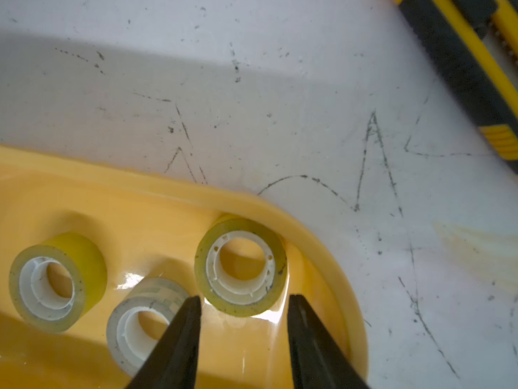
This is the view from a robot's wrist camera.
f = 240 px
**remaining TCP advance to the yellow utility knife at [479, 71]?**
4.9 centimeters

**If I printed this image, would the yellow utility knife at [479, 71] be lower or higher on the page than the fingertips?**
higher

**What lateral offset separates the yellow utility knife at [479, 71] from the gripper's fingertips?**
10.3 centimeters right

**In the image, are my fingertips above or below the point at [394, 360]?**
above

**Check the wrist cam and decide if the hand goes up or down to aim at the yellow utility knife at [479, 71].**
up

